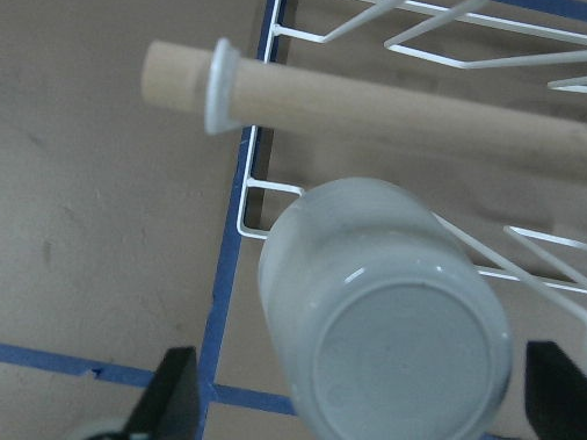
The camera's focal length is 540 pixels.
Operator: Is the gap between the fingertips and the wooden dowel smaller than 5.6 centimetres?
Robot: no
